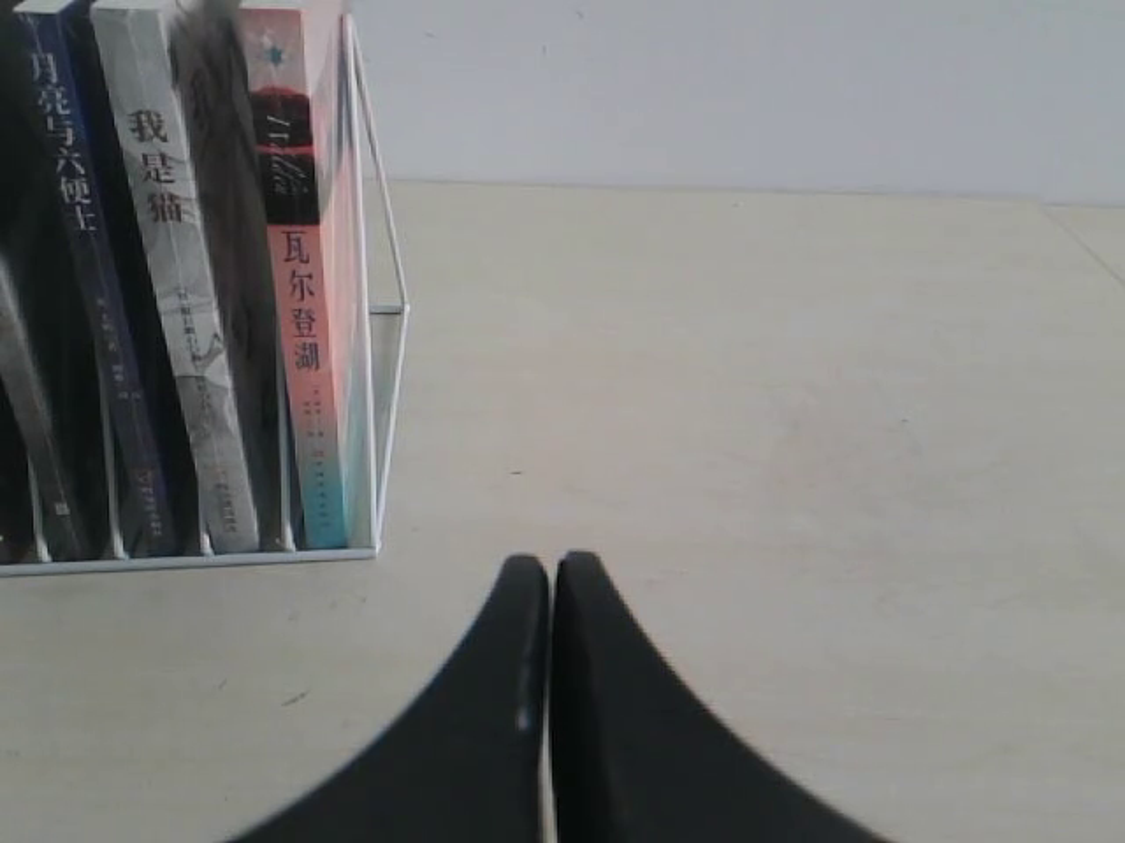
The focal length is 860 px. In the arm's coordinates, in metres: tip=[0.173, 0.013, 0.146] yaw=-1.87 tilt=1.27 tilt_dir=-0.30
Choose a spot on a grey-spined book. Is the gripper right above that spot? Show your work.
Grey-spined book: at (167, 283)
Where the gripper would land: below the picture
Gap right in the picture ≈ -0.122 m
Gap up in the picture ≈ 0.163 m
Picture right, in the arm's axes = (cos(yaw), sin(yaw)) = (cos(-1.87), sin(-1.87)) = (-0.295, -0.956)
Picture up, in the arm's axes = (-sin(yaw), cos(yaw)) = (0.956, -0.295)
Move = gap right * picture right + gap up * picture up = -0.122 * (-0.295, -0.956) + 0.163 * (0.956, -0.295) = (0.192, 0.069) m
Target = tip + move = (0.173, 0.013) + (0.192, 0.069) = (0.365, 0.082) m
Distance to move = sqrt(0.192^2 + 0.069^2) = 0.204 m
Lined up (within 0.02 m)? 0.204 >= 0.02, so no
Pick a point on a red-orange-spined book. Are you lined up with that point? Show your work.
Red-orange-spined book: at (301, 299)
Where the gripper would land: below the picture
Gap right in the picture ≈ -0.083 m
Gap up in the picture ≈ 0.168 m
Picture right, in the arm's axes = (cos(yaw), sin(yaw)) = (cos(-1.87), sin(-1.87)) = (-0.295, -0.956)
Picture up, in the arm's axes = (-sin(yaw), cos(yaw)) = (0.956, -0.295)
Move = gap right * picture right + gap up * picture up = -0.083 * (-0.295, -0.956) + 0.168 * (0.956, -0.295) = (0.185, 0.030) m
Target = tip + move = (0.173, 0.013) + (0.185, 0.030) = (0.358, 0.043) m
Distance to move = sqrt(0.185^2 + 0.030^2) = 0.187 m
Lined up (within 0.02 m)? 0.187 >= 0.02, so no
